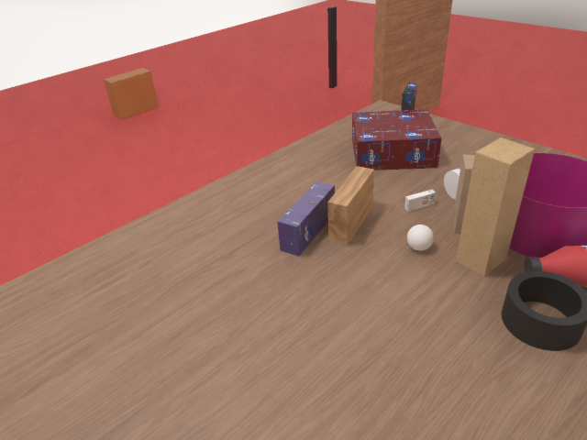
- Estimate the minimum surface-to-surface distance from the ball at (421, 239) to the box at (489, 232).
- 4.2 centimetres
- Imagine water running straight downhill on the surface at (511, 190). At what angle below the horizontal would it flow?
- 90 degrees
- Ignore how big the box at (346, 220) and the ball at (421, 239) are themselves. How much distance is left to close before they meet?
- 9.1 centimetres
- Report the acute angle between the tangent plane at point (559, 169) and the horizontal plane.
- 85 degrees
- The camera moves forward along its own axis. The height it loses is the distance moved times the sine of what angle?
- 35 degrees
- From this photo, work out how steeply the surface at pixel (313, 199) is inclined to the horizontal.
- 1 degree
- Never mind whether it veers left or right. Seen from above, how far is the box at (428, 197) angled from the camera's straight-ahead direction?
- 71 degrees
